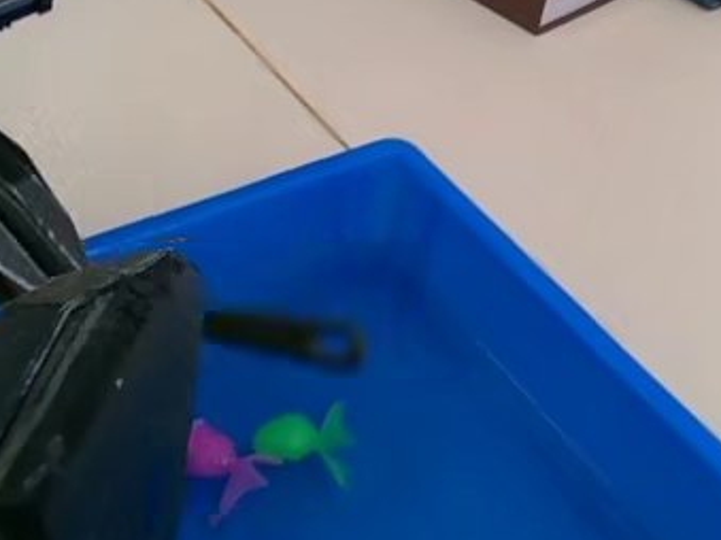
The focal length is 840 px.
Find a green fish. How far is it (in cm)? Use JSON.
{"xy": [290, 436], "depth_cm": 30.9}
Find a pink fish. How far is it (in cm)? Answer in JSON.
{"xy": [215, 458], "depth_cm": 29.3}
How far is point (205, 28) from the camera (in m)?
0.556
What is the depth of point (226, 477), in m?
0.294
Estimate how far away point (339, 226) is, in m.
0.352
